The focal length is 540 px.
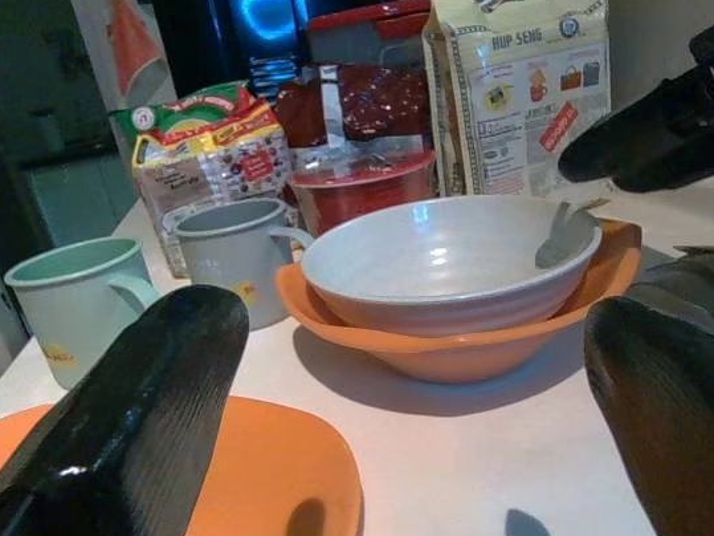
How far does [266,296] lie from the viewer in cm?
38.5

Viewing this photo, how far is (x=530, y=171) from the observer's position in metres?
0.469

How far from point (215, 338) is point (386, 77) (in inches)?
18.64

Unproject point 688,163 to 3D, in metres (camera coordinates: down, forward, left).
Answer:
(-0.045, 0.226, -0.142)

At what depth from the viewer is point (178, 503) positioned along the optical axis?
0.241 feet

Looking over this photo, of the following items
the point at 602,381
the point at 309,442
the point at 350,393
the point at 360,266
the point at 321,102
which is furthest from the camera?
the point at 321,102

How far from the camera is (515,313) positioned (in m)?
0.240

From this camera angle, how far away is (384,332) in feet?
0.784

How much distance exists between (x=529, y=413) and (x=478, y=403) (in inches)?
0.98

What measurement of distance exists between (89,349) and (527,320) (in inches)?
10.42

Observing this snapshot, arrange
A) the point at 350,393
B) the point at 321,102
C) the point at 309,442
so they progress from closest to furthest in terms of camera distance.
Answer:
the point at 309,442 → the point at 350,393 → the point at 321,102

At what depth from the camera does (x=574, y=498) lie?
0.674ft

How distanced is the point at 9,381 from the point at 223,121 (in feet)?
0.960

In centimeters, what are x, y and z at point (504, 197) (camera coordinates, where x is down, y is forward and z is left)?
(-4.8, 36.0, -9.9)

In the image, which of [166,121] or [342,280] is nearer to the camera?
[342,280]

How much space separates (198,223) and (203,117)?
19.7cm

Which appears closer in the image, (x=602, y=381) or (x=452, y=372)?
(x=602, y=381)

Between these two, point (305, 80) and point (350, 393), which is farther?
point (305, 80)

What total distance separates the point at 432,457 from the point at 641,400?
0.173m

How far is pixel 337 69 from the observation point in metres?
0.509

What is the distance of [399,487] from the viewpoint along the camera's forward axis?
227 millimetres

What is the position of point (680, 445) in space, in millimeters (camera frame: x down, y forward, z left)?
(24, 72, -44)

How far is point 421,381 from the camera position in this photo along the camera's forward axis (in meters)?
0.293
